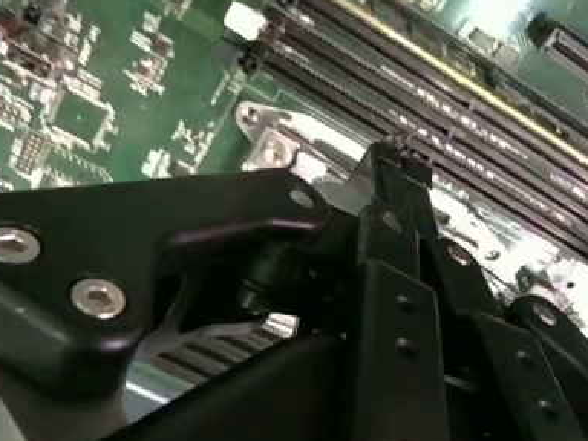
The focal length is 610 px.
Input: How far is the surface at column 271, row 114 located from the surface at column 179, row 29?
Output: approximately 3.6 centimeters
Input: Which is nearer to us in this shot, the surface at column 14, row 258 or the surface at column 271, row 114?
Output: the surface at column 14, row 258
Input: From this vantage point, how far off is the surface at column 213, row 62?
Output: approximately 18.1 centimeters
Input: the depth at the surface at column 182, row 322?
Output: approximately 10.4 centimeters
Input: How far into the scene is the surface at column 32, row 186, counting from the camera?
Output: approximately 20.9 centimeters
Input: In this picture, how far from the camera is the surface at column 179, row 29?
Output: approximately 17.7 centimeters
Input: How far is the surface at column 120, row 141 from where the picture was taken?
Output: approximately 19.7 centimeters
